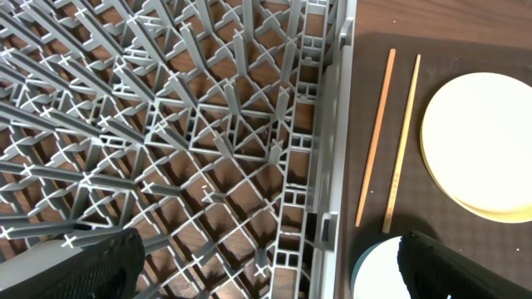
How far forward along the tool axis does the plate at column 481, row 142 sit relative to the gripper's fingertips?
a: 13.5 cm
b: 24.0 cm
b
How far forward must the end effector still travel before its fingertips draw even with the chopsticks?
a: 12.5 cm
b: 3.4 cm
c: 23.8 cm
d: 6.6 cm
c
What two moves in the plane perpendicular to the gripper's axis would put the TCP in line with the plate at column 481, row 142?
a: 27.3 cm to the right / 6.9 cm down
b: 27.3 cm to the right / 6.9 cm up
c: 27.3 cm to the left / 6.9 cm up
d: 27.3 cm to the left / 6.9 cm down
a
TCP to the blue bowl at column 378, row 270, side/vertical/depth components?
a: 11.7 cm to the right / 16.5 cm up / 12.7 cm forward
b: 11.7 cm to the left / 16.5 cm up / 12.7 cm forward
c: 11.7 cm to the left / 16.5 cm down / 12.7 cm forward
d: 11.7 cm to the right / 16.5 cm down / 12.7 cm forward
d
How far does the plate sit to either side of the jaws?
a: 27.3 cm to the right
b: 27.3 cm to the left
a
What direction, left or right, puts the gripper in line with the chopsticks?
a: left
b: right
b
